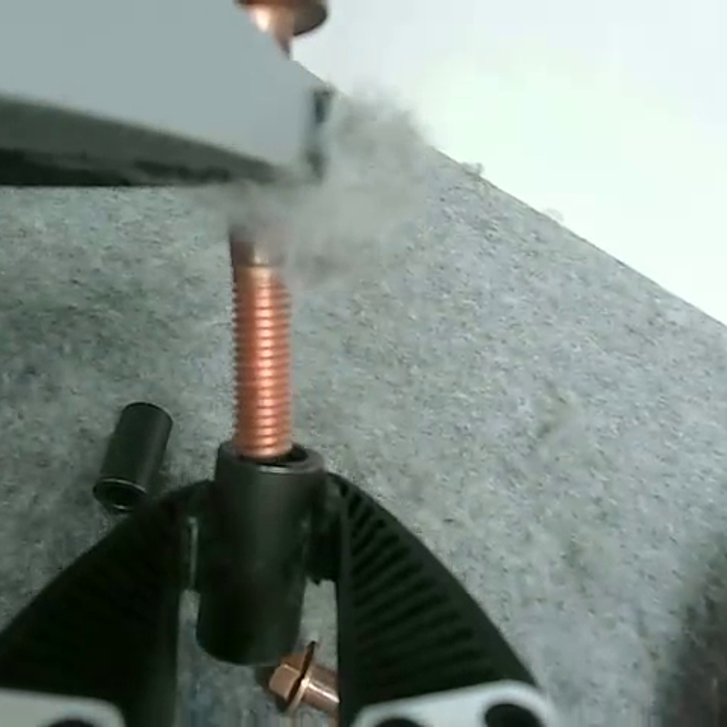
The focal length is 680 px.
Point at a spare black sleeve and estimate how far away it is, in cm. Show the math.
Pixel: (131, 453)
Endpoints: (117, 514), (152, 405)
Size in the image = √((152 − 117)² + (514 − 405)²) = 114 px
Real size ≈ 3.7 cm
Depth = focal length × real size ÷ size in the image = 680 × 3.7 ÷ 114 = 22.1 cm
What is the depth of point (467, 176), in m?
0.454
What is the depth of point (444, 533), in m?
0.237
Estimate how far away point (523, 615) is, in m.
0.222
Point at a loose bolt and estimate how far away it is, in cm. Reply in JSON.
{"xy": [305, 682], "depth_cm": 17.6}
